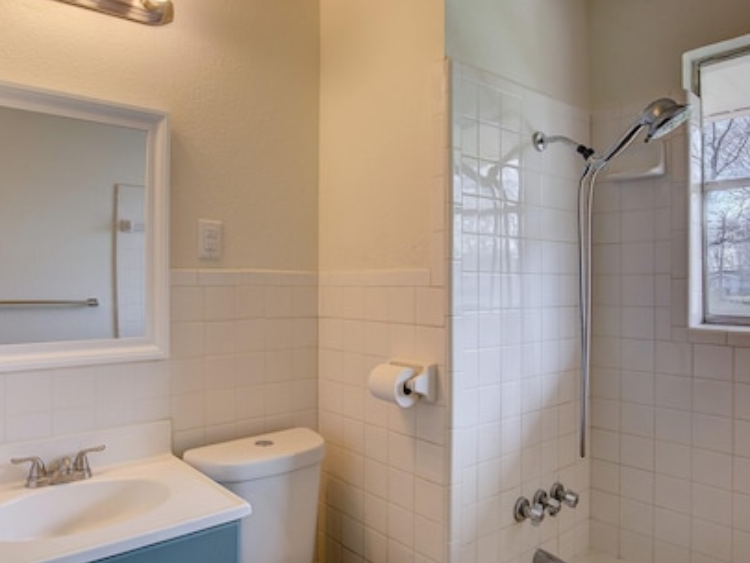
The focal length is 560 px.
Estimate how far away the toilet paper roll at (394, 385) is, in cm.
157.2
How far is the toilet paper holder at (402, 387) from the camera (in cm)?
156.8
